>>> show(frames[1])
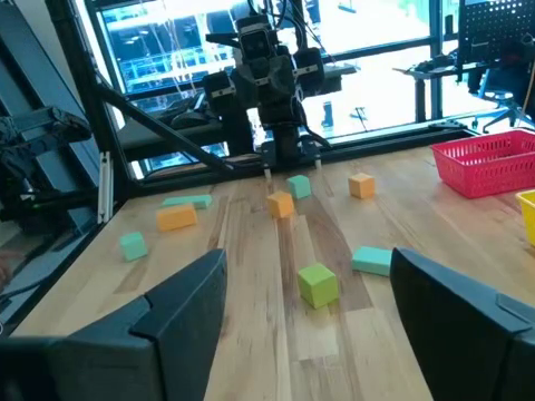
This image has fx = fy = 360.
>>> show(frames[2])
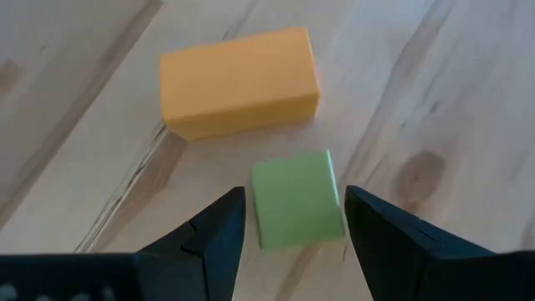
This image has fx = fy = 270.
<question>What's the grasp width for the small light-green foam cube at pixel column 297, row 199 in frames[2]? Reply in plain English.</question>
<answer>In reality, the small light-green foam cube at pixel column 297, row 199 in frames[2] is 3.0 centimetres wide.</answer>
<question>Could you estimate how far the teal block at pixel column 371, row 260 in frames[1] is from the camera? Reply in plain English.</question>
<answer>Relative to the camera, the teal block at pixel column 371, row 260 in frames[1] sits at a depth of 39.9 centimetres.</answer>
